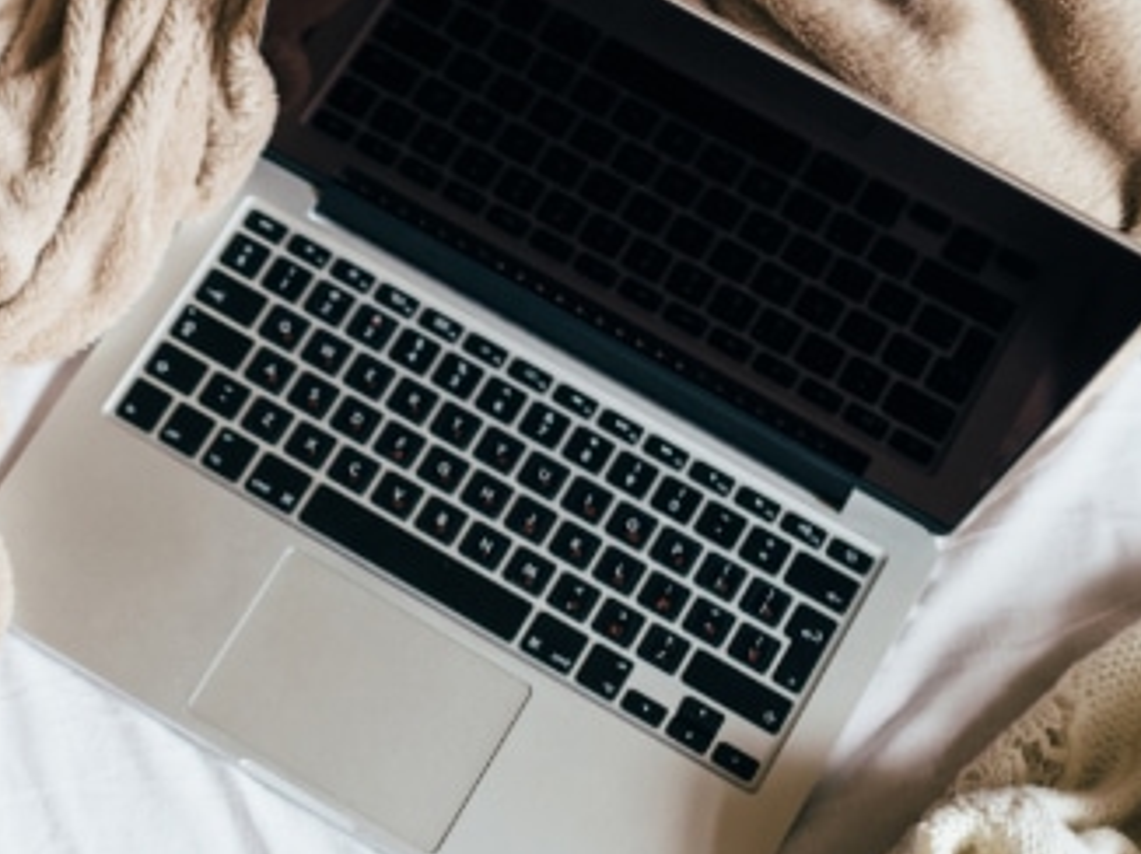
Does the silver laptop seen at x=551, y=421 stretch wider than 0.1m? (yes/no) yes
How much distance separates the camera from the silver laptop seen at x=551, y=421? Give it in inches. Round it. Around 47in.
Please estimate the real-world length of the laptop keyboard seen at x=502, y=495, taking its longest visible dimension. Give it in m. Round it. It comes to about 0.28m.
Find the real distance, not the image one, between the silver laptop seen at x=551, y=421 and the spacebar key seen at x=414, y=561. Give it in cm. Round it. Approximately 8cm.
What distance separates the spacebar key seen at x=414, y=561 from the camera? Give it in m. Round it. It's about 1.17m away.
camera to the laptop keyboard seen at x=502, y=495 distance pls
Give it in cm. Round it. Roughly 118cm from the viewpoint.
